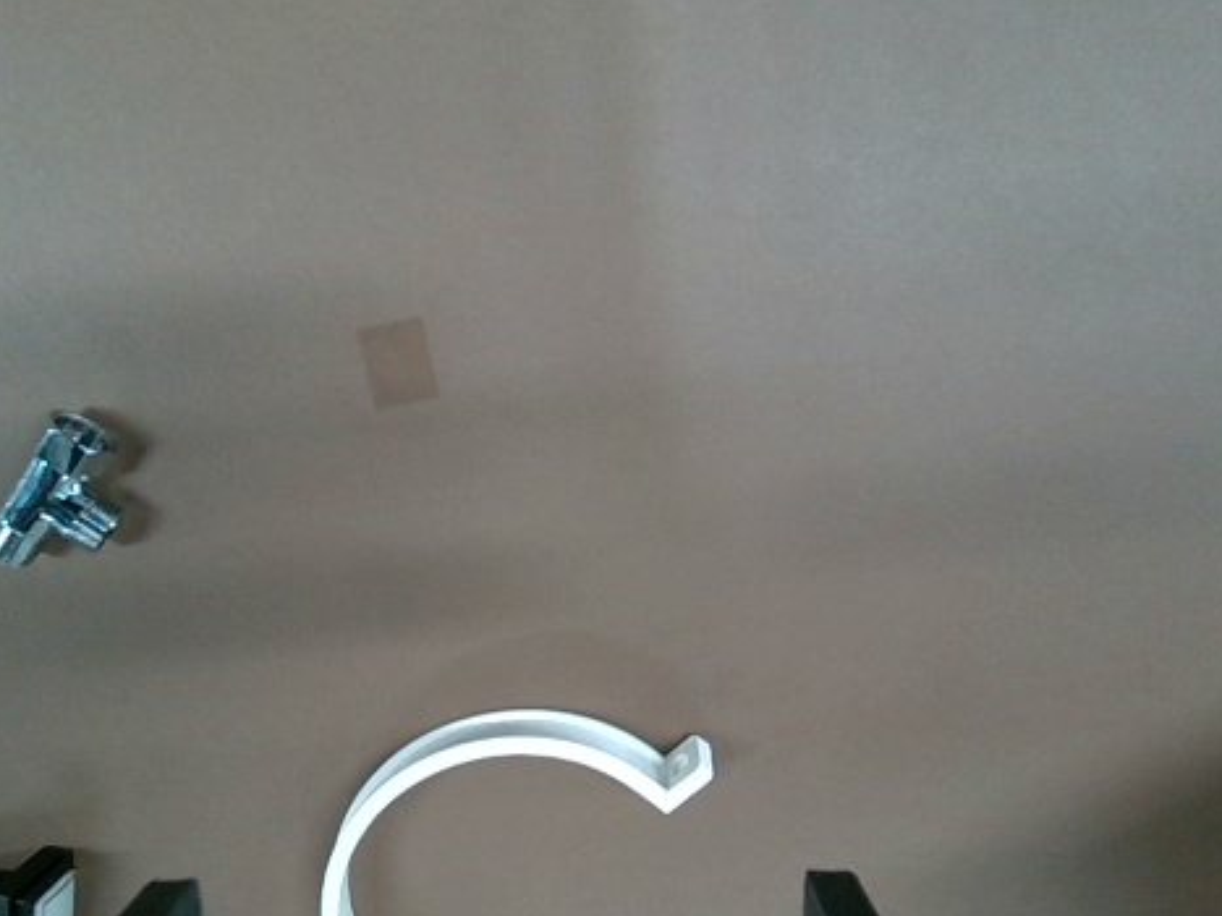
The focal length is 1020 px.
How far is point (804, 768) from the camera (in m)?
0.417
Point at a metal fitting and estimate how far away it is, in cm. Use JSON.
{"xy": [53, 488], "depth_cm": 35.5}
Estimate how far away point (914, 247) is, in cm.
36.3
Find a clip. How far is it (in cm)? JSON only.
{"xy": [380, 789], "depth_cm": 38.9}
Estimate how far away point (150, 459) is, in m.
0.367
